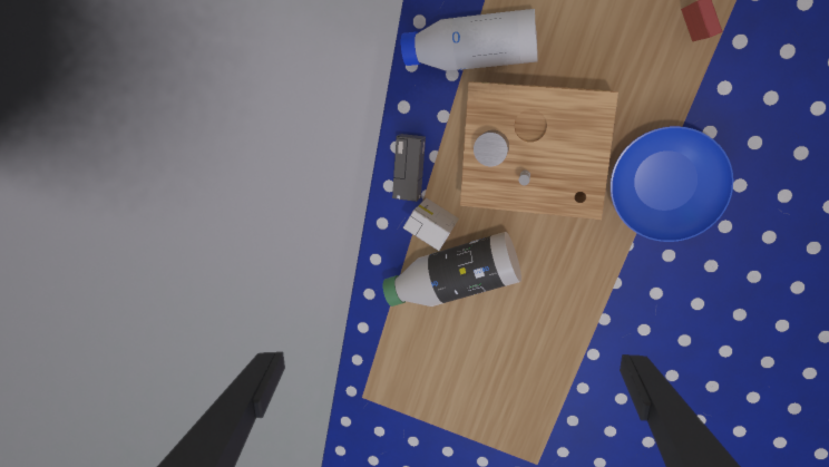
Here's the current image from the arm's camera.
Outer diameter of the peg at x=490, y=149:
1 inch
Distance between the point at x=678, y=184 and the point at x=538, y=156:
6 inches
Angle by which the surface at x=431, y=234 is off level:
0 deg
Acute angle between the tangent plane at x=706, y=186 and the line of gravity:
62 deg
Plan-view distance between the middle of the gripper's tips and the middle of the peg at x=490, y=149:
1 inch
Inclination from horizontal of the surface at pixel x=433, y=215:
89 deg
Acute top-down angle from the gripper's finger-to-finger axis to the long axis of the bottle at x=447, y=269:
21 deg
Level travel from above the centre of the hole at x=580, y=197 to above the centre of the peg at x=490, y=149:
4 inches
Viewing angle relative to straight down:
21 deg
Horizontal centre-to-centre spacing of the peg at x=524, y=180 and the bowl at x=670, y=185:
5 inches
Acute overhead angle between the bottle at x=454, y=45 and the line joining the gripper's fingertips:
6 deg
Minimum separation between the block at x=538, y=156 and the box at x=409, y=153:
2 inches
